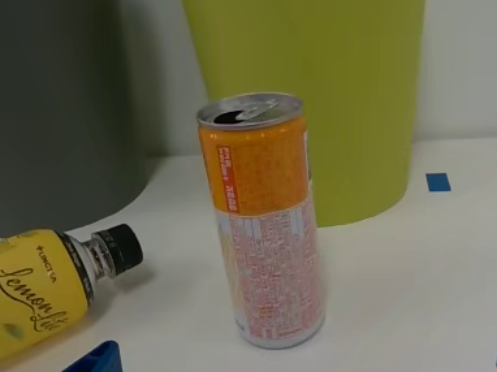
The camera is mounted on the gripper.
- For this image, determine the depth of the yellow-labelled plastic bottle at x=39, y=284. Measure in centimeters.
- 28.3 centimeters.
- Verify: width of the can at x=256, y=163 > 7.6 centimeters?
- Nope.
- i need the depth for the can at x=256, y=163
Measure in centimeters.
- 23.0 centimeters.
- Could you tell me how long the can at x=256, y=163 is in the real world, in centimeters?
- 13.8 centimeters.
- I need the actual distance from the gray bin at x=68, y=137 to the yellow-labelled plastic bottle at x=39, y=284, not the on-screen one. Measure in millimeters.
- 170 millimeters.
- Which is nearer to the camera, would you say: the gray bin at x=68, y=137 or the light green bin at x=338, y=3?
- The light green bin.
